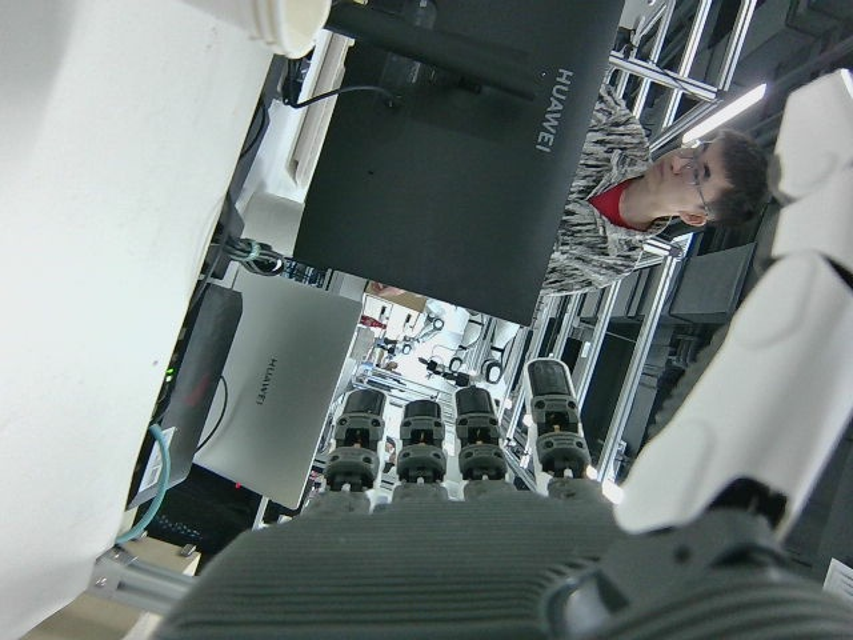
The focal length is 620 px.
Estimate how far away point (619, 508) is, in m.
0.08
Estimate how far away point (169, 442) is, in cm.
72.0
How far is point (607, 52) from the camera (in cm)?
76.5
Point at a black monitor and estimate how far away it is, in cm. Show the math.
Pixel: (440, 187)
Endpoints: (341, 98), (576, 163)
Span in the image = √((576 - 341)² + (163 - 98)²) = 244 px
Real span ≈ 30.5 cm
Depth = focal length × real span / span in the image = 620 × 30.5 / 244 = 77.5 cm
